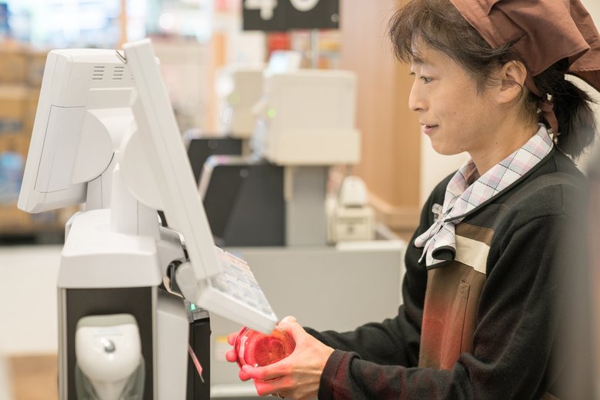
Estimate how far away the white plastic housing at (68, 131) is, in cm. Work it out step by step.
Endpoints: (95, 48), (63, 207)
Real size ≈ 30.7 cm
Size in pixels = sqrt((95 - 63)^2 + (207 - 48)^2) = 162 px
Focal length ≈ 760 px
Distance = focal length * real size / size in pixels = 760 * 30.7 / 162 = 144.0 cm
